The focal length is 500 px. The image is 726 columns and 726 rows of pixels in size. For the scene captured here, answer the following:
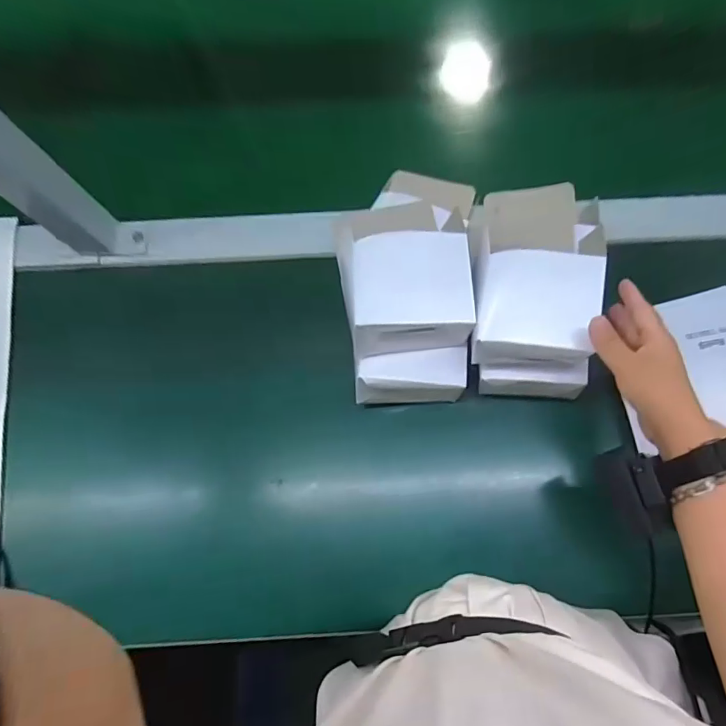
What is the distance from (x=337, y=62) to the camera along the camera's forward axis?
2.653 feet

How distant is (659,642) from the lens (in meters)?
0.336

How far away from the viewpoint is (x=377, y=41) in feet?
2.654

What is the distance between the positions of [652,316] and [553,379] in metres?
0.104

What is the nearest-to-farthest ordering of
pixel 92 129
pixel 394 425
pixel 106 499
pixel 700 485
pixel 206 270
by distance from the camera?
1. pixel 700 485
2. pixel 106 499
3. pixel 92 129
4. pixel 206 270
5. pixel 394 425

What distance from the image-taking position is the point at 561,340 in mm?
424

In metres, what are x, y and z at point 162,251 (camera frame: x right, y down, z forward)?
(-0.218, -0.115, 0.650)

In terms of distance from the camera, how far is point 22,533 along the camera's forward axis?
55.2cm

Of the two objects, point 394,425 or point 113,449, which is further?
point 394,425

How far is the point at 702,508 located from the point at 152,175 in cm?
70.8

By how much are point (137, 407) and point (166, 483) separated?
0.099 meters

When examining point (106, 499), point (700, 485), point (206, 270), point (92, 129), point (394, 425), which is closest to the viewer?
point (700, 485)

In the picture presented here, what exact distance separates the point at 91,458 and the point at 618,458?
1.777 ft

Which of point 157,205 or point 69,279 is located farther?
point 157,205

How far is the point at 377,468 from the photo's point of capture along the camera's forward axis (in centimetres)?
82.3

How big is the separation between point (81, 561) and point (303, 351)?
397 mm

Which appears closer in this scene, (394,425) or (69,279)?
(69,279)

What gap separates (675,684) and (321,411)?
605 mm

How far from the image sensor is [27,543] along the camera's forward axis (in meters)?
0.545

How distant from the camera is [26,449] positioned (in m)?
0.575

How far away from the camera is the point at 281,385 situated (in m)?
0.787

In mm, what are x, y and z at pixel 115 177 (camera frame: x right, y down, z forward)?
(-272, -198, 678)

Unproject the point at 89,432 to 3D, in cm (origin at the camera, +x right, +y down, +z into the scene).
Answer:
(-28.9, 8.6, 59.6)
